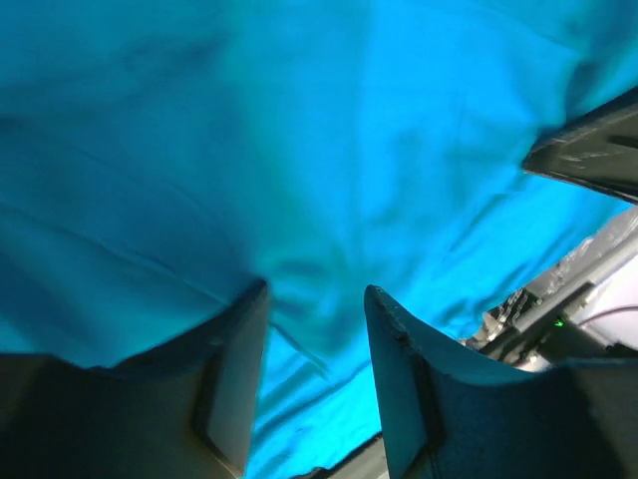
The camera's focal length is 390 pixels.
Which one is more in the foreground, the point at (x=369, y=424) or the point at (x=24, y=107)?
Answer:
Closer: the point at (x=24, y=107)
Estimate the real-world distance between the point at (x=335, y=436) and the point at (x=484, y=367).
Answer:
Somewhere around 26.1 cm.
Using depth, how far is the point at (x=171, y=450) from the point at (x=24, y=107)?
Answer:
They're about 7.2 cm apart.
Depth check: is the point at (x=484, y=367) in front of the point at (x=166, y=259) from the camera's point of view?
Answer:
Yep
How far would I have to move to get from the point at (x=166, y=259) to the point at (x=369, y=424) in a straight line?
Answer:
It's about 27.4 cm.
